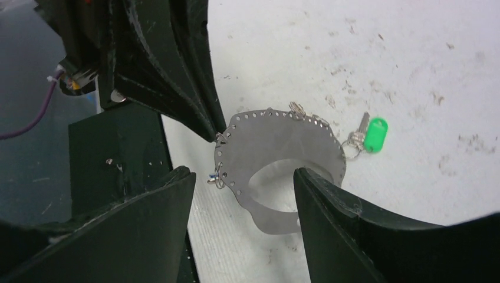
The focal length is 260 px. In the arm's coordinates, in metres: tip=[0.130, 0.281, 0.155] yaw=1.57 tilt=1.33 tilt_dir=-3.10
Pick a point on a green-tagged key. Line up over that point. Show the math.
Green-tagged key: at (377, 129)
Where the gripper would land: (256, 202)
Offset right in the picture ~ 0.142 m
Offset up in the picture ~ 0.102 m
Picture right, in the arm's axes = (cos(yaw), sin(yaw)) = (cos(1.57), sin(1.57)) = (0.001, 1.000)
Picture up, in the arm's axes = (-sin(yaw), cos(yaw)) = (-1.000, 0.001)
Move = offset right * picture right + offset up * picture up = 0.142 * (0.001, 1.000) + 0.102 * (-1.000, 0.001) = (-0.102, 0.142) m
Target = tip + move = (0.130, 0.281) + (-0.102, 0.142) = (0.028, 0.423) m
Length of the move = sqrt((-0.102)**2 + 0.142**2) = 0.175 m
Already lined up (within 0.02 m)? 0.175 >= 0.02, so no
